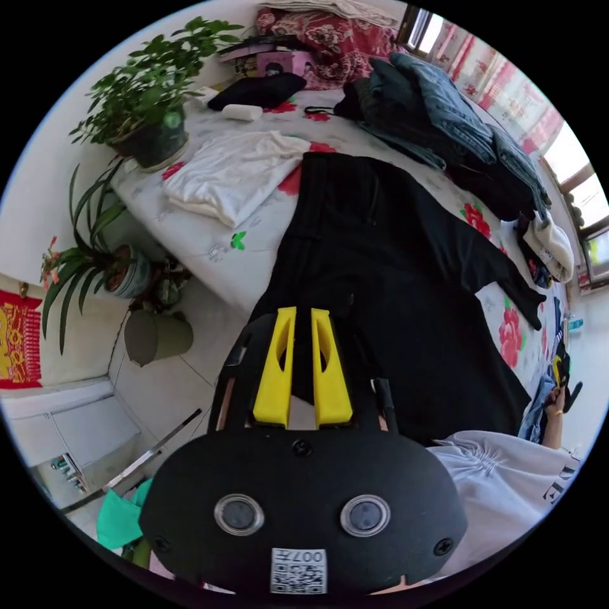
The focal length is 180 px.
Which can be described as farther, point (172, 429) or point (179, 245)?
point (172, 429)

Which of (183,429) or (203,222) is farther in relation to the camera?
(183,429)

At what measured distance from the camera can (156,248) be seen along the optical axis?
735 millimetres

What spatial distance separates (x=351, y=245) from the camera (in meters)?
0.275

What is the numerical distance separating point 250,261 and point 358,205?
0.220 m

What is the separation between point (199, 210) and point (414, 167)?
22.17 inches

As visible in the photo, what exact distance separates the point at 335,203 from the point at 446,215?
262 millimetres

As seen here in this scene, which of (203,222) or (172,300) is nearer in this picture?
(203,222)

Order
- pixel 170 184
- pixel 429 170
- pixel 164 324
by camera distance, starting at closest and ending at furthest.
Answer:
pixel 170 184 → pixel 429 170 → pixel 164 324

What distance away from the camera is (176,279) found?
0.943 m

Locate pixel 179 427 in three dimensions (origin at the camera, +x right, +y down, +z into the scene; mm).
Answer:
(-894, 828, 878)

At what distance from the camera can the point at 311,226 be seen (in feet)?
0.920

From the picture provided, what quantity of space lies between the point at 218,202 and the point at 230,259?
0.371 feet

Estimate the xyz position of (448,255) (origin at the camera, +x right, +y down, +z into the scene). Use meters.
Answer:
(0.277, -0.106, 0.279)

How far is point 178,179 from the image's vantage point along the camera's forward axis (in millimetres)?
260

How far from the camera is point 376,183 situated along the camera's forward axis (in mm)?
298

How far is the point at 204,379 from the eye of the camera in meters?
0.987

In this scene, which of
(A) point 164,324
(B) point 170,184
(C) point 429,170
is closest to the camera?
(B) point 170,184

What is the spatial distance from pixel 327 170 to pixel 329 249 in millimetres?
185

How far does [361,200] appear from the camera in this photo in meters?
0.292

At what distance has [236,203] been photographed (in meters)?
0.276

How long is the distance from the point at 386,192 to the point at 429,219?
0.103 m

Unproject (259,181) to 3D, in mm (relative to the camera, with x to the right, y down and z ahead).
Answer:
(-95, -250, 290)
